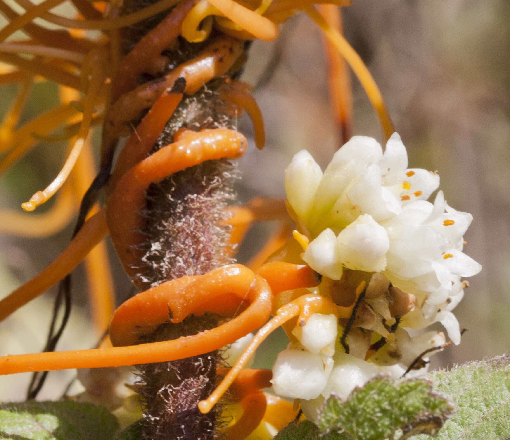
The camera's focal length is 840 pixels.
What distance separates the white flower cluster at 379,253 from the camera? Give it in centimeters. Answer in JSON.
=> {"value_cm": 3.6}
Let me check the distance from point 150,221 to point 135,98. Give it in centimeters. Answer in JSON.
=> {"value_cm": 0.6}
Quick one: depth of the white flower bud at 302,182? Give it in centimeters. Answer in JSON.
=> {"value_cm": 4.0}
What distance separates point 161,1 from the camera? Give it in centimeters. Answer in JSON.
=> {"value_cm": 4.3}
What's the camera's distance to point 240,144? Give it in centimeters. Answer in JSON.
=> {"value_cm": 4.3}
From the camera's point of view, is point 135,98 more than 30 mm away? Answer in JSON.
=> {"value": true}
